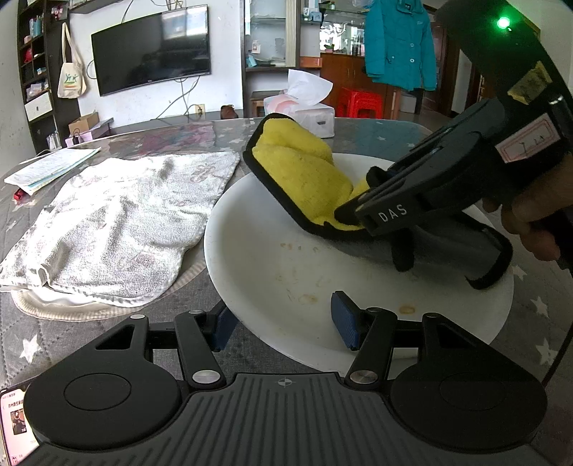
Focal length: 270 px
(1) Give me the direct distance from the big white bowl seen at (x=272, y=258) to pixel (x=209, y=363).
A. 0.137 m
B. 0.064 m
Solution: A.
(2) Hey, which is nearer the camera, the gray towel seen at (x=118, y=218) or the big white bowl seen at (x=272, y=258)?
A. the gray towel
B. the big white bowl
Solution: B.
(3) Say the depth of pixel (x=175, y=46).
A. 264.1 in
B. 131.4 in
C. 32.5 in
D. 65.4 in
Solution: D.
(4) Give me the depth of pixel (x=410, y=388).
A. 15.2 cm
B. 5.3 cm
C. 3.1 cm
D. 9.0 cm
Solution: B.
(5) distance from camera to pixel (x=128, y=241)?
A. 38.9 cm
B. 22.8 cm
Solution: B.
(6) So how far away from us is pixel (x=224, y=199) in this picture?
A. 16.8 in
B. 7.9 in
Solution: B.
